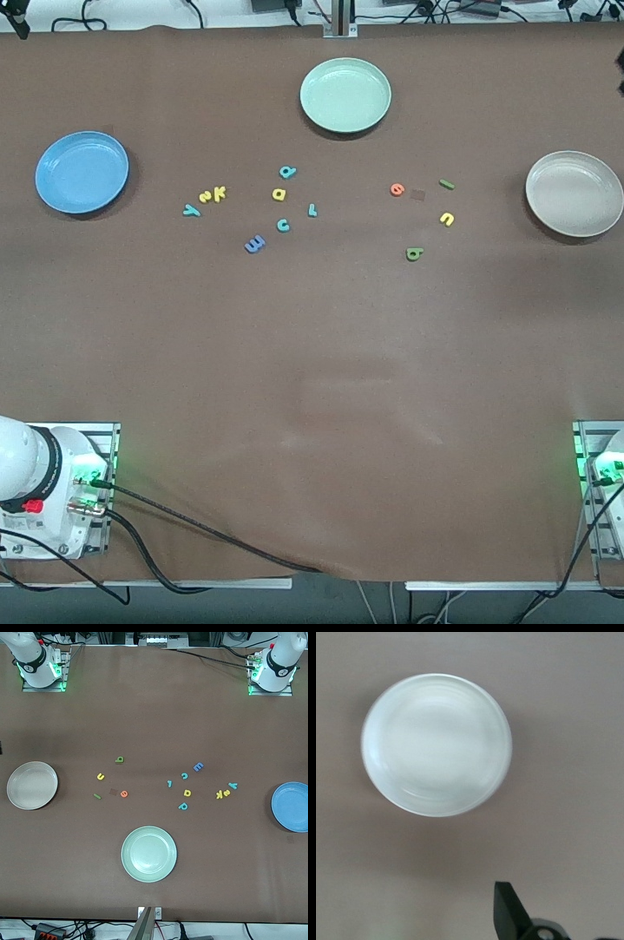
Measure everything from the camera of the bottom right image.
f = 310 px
> Gripper pointing at the beige plate near 436,744 with under 45 millimetres of offset from its axis? True or false?
false
> What distance is the beige plate near 436,744 from the camera at?
roughly 434 millimetres
